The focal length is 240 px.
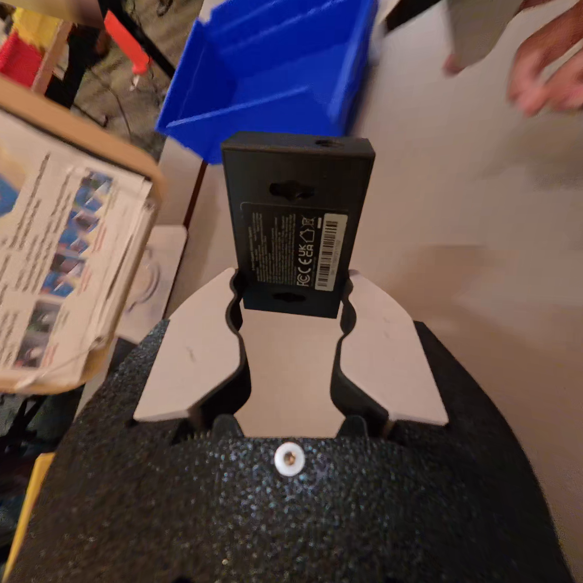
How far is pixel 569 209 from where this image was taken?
0.694 ft

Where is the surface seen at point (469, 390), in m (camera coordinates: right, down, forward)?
(0.048, 0.027, 0.066)

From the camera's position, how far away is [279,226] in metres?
0.103

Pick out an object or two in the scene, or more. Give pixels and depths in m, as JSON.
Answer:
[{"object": "blue bin", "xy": [271, 72], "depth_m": 0.445}, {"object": "off-white table", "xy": [457, 252], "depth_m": 0.244}, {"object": "pale barcode sticker", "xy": [329, 250], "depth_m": 0.108}, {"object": "black switch", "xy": [298, 214], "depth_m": 0.099}]

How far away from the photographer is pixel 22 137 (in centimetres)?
28.6

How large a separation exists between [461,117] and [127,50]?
3.607 metres

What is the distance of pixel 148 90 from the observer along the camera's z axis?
2.410 meters

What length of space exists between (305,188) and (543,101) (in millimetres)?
156

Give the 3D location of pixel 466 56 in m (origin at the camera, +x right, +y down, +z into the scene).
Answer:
(0.097, -0.131, 0.136)

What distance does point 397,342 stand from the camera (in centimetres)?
8.1

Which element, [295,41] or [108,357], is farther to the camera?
[108,357]

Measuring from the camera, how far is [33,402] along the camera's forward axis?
1.895m

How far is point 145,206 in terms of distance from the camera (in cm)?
34.0

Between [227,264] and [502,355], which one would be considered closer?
[502,355]

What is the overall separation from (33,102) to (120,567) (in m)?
0.465

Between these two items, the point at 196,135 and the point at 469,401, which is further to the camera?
the point at 196,135

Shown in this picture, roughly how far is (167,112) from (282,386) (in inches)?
18.08

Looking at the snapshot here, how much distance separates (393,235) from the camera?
0.910ft
